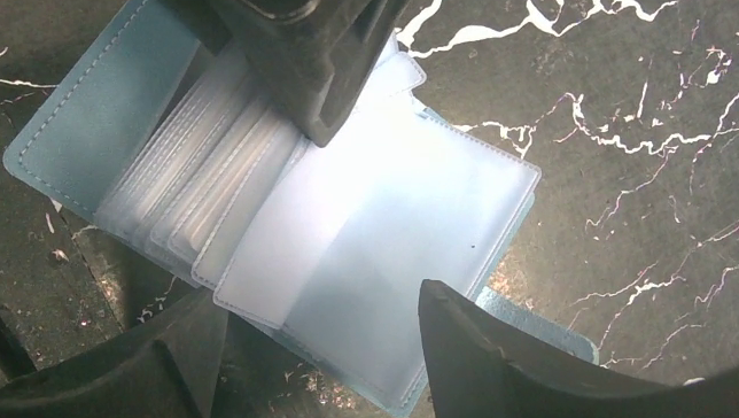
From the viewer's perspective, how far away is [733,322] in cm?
24.9

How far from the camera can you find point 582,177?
224 mm

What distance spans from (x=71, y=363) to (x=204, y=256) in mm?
56

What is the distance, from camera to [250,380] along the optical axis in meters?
0.171

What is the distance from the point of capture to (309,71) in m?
0.076

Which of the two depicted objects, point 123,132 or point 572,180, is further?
point 572,180

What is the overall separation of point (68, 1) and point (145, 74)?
0.046m

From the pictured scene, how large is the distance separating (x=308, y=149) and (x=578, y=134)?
0.129 metres

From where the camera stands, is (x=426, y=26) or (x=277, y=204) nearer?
(x=277, y=204)

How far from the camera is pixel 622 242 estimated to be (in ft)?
0.752

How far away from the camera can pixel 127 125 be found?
0.472ft

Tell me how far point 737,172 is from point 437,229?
0.176m

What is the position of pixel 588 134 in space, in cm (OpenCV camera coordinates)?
(9.5, -3.2, 22.6)

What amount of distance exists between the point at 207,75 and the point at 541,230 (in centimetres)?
14.9

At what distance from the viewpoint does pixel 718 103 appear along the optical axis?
0.829 ft

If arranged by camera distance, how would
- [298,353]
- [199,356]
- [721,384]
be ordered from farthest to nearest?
[298,353] > [199,356] > [721,384]

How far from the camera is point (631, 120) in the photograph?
23.4cm

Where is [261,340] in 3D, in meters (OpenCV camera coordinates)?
(-0.039, 0.047, 0.174)

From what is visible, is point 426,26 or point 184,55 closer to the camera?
point 184,55

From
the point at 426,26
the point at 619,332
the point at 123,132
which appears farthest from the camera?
the point at 619,332

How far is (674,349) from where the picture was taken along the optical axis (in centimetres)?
23.6

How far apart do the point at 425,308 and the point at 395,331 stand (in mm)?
30

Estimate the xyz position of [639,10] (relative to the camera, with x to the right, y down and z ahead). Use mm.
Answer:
(123, -90, 239)
